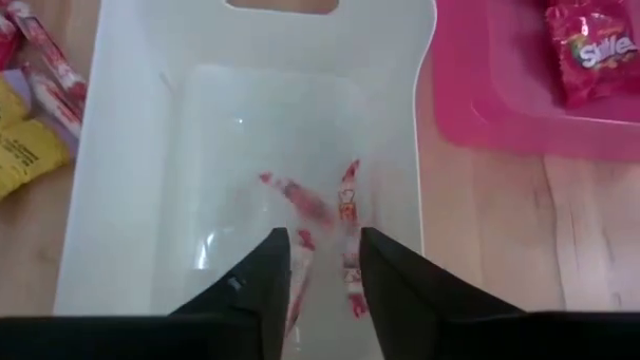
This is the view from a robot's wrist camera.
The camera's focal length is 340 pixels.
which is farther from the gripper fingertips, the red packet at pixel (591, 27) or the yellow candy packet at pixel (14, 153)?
red packet

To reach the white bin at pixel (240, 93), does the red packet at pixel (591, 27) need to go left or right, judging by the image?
left

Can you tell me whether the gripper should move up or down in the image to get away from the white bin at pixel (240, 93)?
down

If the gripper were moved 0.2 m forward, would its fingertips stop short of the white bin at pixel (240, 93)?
No.

